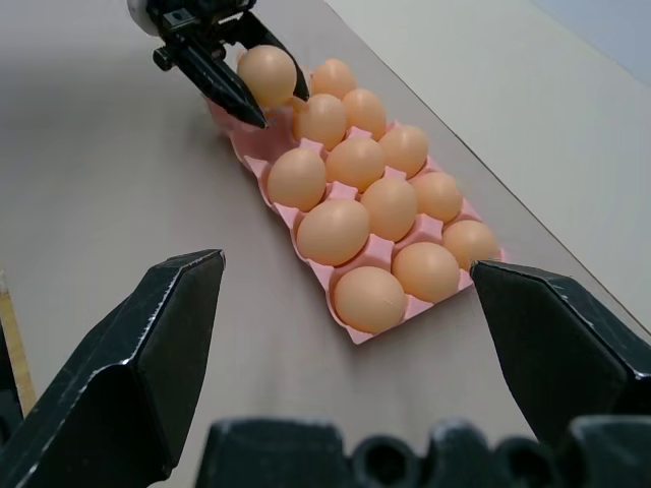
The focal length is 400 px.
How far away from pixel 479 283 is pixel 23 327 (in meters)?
0.23

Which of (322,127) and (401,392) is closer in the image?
(401,392)

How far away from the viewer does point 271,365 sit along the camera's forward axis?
22.4 cm

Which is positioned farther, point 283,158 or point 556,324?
point 283,158

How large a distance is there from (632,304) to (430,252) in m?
0.18

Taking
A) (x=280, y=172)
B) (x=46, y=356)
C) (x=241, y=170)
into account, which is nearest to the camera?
(x=46, y=356)

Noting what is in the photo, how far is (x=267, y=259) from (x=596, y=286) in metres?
0.25

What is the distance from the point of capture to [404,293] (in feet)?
0.80

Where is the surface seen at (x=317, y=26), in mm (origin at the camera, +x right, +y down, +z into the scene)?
(-3, -259, 476)

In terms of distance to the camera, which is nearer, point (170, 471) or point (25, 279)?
point (170, 471)

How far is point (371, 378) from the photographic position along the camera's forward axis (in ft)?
0.76

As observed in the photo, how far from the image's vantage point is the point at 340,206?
24.7 centimetres

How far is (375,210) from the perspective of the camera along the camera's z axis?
0.851ft

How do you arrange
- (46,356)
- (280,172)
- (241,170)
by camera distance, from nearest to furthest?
(46,356) < (280,172) < (241,170)

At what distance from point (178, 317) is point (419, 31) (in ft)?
1.84

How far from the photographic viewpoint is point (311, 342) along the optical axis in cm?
23.8

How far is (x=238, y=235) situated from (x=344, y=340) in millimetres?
101

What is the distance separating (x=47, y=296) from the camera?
22.7 cm

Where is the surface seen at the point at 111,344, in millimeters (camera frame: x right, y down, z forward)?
(-31, 15, 59)

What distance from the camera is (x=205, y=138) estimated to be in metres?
0.33

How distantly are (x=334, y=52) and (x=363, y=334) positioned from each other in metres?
0.35

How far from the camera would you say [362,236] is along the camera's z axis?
24.5cm

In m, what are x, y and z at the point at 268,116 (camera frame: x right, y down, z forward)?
(-0.041, -0.099, 0.311)
